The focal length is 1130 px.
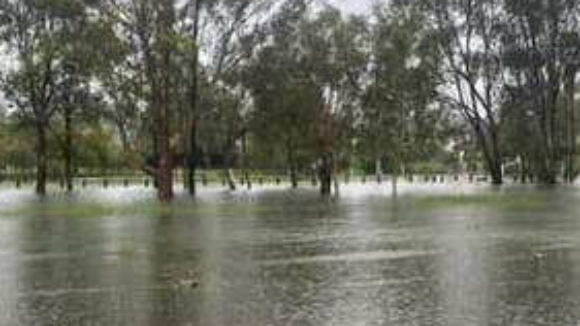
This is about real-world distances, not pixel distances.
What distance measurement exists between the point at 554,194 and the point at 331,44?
1924cm

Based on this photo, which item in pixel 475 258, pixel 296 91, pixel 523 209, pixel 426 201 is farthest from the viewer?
pixel 296 91

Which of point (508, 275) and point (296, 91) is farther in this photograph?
point (296, 91)

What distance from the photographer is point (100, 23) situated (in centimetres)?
6148

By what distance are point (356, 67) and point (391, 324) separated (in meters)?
64.2

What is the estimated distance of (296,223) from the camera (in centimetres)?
4006

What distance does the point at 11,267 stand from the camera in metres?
24.2

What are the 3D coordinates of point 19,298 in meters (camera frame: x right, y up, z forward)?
(-4.35, -2.16, 18.41)

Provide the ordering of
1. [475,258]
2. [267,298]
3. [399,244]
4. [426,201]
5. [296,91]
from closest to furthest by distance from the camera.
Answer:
[267,298] < [475,258] < [399,244] < [426,201] < [296,91]

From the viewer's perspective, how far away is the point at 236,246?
29.3 metres

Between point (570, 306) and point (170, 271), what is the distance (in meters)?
8.90

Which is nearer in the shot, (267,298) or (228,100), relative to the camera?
(267,298)

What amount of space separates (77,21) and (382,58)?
23488 millimetres

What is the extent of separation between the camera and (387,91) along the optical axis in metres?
79.1

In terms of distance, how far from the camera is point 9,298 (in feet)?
60.5

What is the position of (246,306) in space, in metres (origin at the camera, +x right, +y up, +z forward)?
(-0.64, -2.13, 17.02)

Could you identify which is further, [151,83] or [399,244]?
[151,83]

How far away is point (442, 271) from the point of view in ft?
72.3

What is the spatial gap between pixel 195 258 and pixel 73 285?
5575mm

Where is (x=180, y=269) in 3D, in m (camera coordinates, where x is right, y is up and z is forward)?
(-2.21, -2.14, 23.05)

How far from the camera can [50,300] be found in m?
18.0

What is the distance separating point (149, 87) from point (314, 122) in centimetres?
1409

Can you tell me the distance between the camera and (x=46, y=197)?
242ft
